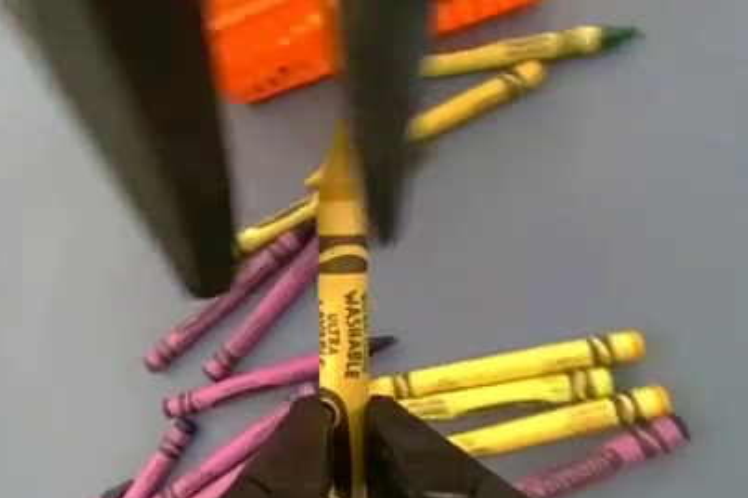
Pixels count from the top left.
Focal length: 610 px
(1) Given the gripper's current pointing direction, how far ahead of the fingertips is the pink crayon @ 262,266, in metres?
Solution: 0.130 metres.
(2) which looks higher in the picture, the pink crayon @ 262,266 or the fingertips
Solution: The pink crayon @ 262,266.
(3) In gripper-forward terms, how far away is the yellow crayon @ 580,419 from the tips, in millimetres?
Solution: 59 millimetres.
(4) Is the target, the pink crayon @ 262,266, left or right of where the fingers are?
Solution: Left.
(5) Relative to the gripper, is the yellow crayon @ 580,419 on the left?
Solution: No.
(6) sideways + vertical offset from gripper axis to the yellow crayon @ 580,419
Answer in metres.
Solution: 0.075 metres right, 0.029 metres down.
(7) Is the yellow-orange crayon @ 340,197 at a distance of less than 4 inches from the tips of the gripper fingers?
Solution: Yes.
